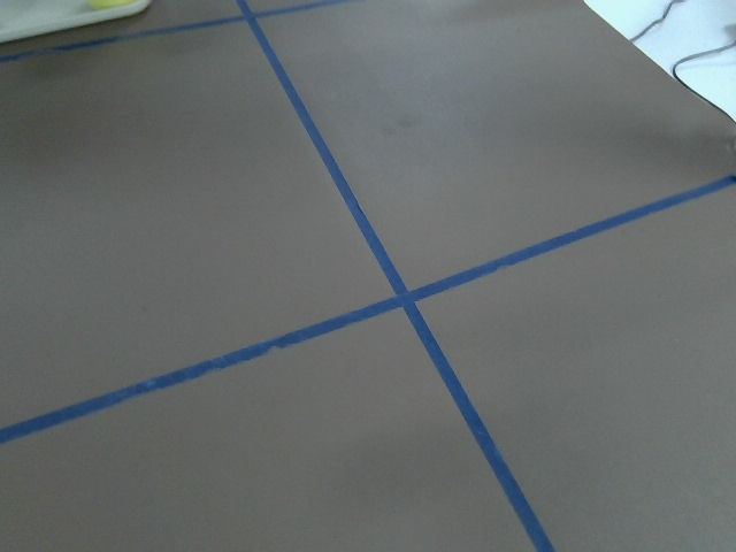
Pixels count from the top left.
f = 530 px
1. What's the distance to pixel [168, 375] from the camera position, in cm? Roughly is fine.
35 centimeters.
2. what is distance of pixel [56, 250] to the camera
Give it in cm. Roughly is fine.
Its depth is about 40 centimeters.
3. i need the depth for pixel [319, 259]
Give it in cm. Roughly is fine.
Roughly 41 centimeters from the viewpoint.
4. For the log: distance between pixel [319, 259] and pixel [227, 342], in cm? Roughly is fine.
Somewhere around 9 centimeters.
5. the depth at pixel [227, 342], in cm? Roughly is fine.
It's about 37 centimeters away.
